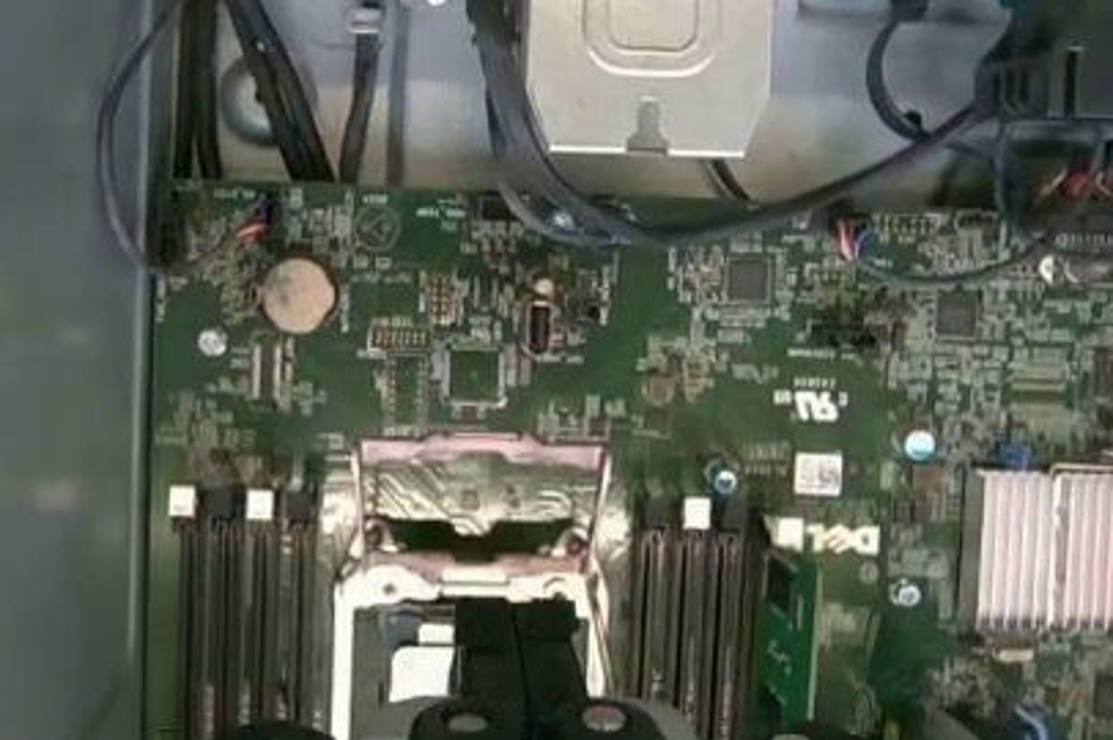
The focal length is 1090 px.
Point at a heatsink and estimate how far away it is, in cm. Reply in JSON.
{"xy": [1054, 538], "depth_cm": 29.3}
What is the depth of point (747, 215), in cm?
29.0
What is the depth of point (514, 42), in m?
0.228
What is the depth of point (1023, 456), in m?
0.292
